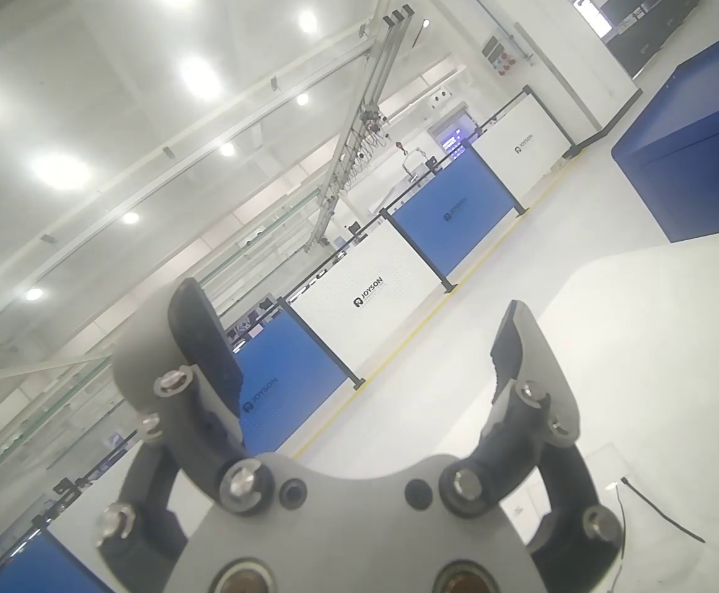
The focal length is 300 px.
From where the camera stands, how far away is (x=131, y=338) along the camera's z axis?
80 millimetres

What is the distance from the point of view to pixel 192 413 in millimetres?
72

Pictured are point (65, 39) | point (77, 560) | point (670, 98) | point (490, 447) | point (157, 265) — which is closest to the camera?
point (490, 447)

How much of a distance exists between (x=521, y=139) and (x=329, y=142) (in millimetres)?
3501

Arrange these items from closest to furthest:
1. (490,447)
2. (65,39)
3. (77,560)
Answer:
(490,447)
(77,560)
(65,39)

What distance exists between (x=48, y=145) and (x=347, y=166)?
434.7cm

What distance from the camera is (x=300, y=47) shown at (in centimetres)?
423.9

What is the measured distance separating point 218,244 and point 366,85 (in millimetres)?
3814

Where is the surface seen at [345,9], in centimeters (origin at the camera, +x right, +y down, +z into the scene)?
(-21.9, -434.8, 418.2)

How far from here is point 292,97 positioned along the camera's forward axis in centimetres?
437.2

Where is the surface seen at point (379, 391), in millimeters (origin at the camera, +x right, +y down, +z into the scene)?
(186, 863, 2710)

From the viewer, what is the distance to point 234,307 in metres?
5.505

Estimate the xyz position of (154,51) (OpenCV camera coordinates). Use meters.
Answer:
(-2.529, -3.009, 3.344)

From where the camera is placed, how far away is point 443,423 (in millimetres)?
1751

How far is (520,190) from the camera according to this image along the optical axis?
11.851 ft

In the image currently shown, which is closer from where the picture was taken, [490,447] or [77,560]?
[490,447]

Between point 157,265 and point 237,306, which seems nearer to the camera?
point 157,265

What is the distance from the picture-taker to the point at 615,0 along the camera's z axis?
12.299ft

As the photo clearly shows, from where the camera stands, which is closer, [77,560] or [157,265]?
[77,560]

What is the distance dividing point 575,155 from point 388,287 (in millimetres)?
3170

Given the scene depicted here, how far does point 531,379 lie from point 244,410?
3.204 meters

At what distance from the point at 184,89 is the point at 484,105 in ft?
14.401

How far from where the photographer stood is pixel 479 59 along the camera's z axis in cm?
380.9
